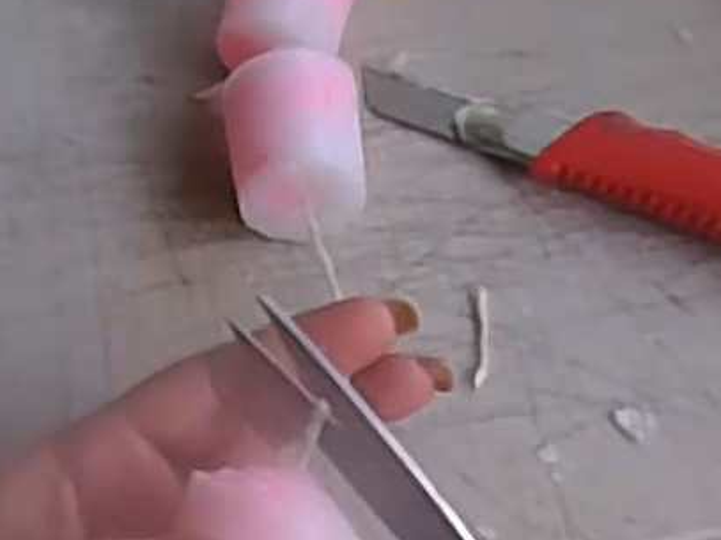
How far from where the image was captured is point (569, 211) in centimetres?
37.8

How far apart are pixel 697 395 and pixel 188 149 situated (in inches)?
6.25

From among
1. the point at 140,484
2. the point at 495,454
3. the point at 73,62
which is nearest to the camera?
the point at 140,484

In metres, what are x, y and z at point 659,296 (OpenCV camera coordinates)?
(0.082, 0.007, 0.365)

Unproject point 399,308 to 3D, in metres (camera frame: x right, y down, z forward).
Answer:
(0.008, 0.008, 0.287)

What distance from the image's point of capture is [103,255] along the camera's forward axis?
0.365 metres

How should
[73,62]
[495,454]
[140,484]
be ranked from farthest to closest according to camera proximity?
[73,62] → [495,454] → [140,484]

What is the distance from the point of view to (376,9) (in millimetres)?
413

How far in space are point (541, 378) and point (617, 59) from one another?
0.370 feet

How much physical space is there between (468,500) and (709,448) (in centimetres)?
6.4

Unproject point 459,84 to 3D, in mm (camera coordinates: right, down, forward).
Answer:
(30, -56, 399)

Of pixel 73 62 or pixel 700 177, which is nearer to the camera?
pixel 700 177

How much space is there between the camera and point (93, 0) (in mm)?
415

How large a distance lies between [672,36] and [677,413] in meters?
0.128

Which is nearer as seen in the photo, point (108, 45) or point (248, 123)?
point (248, 123)

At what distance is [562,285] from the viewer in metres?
0.366

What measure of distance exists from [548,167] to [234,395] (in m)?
0.130

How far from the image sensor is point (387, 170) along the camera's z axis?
382 mm

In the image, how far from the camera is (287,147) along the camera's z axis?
0.343 meters

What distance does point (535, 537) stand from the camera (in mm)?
334

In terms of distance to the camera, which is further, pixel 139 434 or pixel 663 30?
pixel 663 30

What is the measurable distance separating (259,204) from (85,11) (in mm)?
110

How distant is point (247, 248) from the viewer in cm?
36.8
